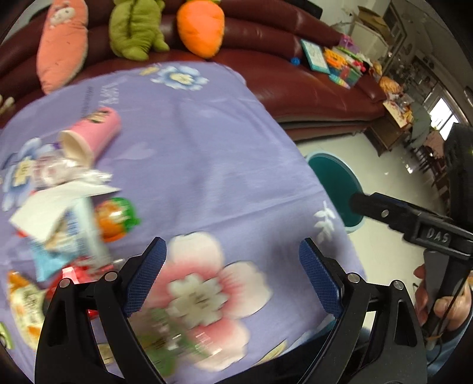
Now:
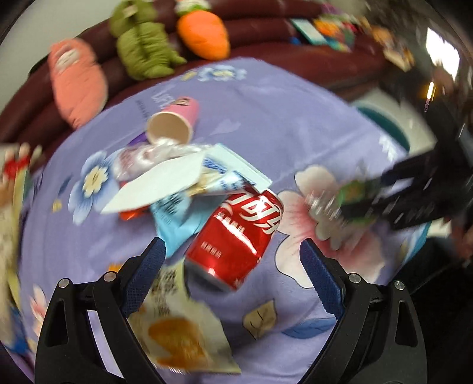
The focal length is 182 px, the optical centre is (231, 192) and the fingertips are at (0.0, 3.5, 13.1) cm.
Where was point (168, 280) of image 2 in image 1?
[32, 303]
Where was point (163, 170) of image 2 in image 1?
[42, 207]
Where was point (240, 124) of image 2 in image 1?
[154, 152]
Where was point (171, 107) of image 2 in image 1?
[81, 123]
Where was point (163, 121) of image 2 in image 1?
[69, 139]
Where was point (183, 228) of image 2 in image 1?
[54, 261]
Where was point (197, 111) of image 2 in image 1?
[115, 127]
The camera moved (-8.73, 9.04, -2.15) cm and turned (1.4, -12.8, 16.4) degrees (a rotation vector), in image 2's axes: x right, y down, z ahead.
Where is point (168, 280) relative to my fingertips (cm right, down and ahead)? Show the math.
Match in image 1: (32, 303)
Lens distortion: too large to triangulate
Depth by eye ≈ 11.4 cm
Right of the camera ≈ -4.5 cm
Down from the camera ≈ 6.3 cm
From the fingertips = (right, down, depth) - fingertips = (-4.5, 6.3, 11.4) - (0.0, 3.5, 13.1) = (-4.5, 2.8, -1.7) cm
Between the fingers? no
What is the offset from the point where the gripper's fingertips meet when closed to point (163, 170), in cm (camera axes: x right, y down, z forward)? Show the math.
Match in image 1: (42, 207)
Lens distortion: too large to triangulate
Depth by eye ≈ 18.5 cm
Right of the camera ≈ -7.2 cm
Down from the camera ≈ -2.3 cm
From the fingertips = (right, down, depth) - fingertips = (-7.2, -2.3, 18.5) - (0.0, 3.5, 13.1) = (-7.2, -5.8, 5.4) cm
Between the fingers? no
